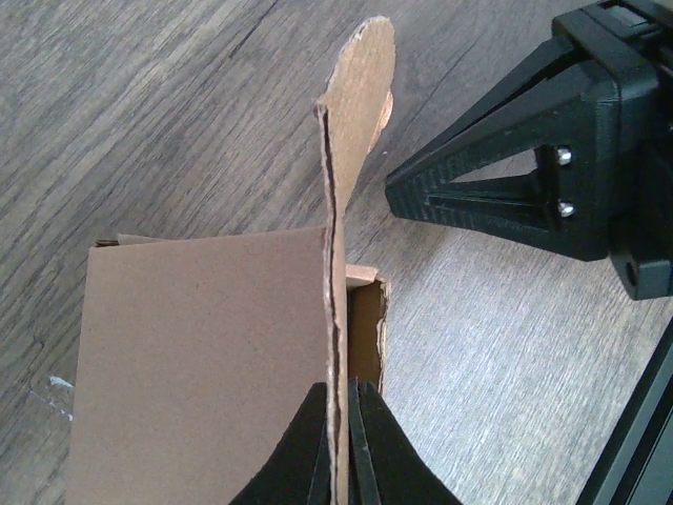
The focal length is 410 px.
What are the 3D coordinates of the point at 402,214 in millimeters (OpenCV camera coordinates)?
(25, -17, 168)

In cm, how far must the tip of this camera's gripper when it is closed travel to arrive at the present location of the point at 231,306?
5.0

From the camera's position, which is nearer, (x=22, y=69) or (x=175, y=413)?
(x=175, y=413)

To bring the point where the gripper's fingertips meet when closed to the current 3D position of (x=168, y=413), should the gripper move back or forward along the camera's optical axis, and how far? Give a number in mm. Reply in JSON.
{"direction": "forward", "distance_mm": 35}

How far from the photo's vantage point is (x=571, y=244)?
0.147m

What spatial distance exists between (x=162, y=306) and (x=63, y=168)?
129mm

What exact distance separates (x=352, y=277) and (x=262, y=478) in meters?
0.110

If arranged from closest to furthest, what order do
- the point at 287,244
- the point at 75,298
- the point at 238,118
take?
the point at 287,244 < the point at 75,298 < the point at 238,118

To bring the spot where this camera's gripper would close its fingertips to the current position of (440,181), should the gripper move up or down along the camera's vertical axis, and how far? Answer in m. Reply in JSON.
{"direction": "up", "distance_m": 0.062}

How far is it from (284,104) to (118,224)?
10.9cm

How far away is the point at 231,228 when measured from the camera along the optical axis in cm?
21.7

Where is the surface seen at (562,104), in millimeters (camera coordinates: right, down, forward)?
(63, -43, 116)

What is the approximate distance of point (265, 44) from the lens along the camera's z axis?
232mm

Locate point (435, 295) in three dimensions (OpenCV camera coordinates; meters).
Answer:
(0.053, 0.022, 0.229)

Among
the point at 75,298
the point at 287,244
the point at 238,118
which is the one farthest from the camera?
the point at 238,118

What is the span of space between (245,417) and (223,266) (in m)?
0.046

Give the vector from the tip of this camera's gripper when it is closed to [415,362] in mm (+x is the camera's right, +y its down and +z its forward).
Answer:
(40, 23, 128)

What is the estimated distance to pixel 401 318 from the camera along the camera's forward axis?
224 millimetres

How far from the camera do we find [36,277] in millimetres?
202

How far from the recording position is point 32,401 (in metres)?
0.195

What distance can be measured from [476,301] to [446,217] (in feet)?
0.288

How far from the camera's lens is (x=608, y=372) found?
238mm

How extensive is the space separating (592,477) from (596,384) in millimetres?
51

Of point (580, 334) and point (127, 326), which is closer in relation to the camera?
point (127, 326)

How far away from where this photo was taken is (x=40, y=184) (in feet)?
0.679

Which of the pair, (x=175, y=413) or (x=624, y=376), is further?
(x=624, y=376)

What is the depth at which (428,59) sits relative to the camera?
0.803 feet
